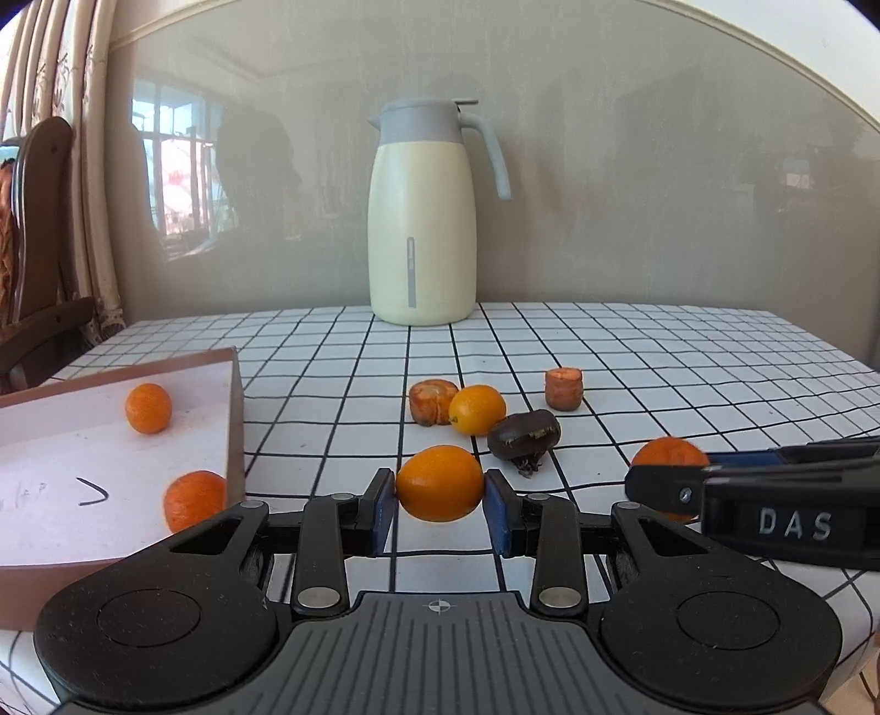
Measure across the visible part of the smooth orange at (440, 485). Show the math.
Real size ≈ 2.7 cm
Edge pixels: (436, 446), (444, 522)
Apparent size = √((444 - 436)² + (522 - 446)²) = 76 px
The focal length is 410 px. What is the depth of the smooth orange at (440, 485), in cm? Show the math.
Distance = focal length · real size / apparent size = 410 · 2.7 / 76 = 14.6 cm
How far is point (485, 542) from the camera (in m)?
0.184
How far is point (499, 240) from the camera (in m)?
0.564
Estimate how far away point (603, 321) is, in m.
0.496
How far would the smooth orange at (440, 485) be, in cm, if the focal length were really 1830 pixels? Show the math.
Distance = focal length · real size / apparent size = 1830 · 2.7 / 76 = 65.0 cm
